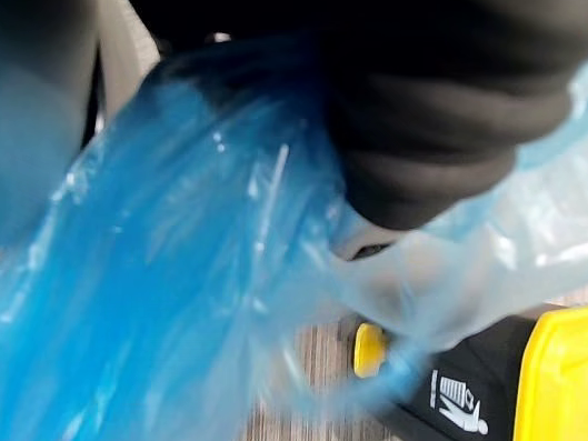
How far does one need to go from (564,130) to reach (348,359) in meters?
0.727

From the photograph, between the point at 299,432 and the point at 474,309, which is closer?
the point at 474,309

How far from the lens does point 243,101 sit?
0.079m

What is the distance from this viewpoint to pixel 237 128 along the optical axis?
0.081 m

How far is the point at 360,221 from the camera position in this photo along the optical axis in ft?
0.250

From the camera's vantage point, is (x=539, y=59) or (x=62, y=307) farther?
(x=62, y=307)

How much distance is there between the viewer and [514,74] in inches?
1.77

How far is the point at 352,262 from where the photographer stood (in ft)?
0.330

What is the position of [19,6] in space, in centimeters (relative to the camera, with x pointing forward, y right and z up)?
(10.8, -8.7, 6.8)

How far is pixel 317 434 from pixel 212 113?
31.84 inches

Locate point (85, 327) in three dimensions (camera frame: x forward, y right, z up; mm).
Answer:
(92, -56, -28)

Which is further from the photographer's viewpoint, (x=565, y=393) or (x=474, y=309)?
(x=565, y=393)

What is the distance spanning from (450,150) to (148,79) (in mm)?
69

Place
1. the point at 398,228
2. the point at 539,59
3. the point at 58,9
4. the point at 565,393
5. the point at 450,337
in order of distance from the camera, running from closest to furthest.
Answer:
the point at 539,59 → the point at 398,228 → the point at 58,9 → the point at 450,337 → the point at 565,393

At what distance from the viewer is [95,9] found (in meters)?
0.139

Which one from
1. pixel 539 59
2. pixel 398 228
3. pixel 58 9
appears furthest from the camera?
pixel 58 9

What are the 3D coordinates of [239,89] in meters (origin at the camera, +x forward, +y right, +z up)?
(0.078, -0.013, 0.031)

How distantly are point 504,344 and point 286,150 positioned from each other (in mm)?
528

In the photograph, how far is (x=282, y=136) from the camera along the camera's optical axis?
78 millimetres

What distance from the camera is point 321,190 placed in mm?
79

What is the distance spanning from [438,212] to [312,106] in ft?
0.119

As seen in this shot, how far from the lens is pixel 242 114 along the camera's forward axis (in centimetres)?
8.0

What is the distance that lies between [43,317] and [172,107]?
0.066m
